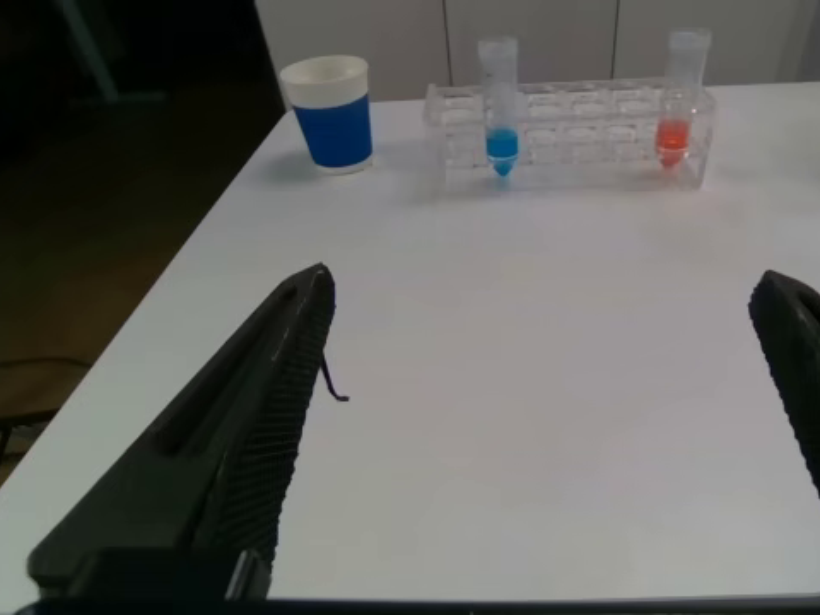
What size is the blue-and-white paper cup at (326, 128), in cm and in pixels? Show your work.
Physical size ≈ 10.7 cm
Edges: (323, 56), (329, 173)
Size in the image = √((329 - 323)² + (173 - 56)²) = 117 px
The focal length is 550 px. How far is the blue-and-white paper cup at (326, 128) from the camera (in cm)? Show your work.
Distance from the camera = focal length · physical size / size in the image = 550 · 10.7 / 117 = 50.3 cm
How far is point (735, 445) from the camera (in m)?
0.29
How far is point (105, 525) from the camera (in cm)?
6.4
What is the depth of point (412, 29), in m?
1.26
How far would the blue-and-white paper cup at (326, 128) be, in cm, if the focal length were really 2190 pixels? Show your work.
Distance from the camera = focal length · physical size / size in the image = 2190 · 10.7 / 117 = 200.3 cm
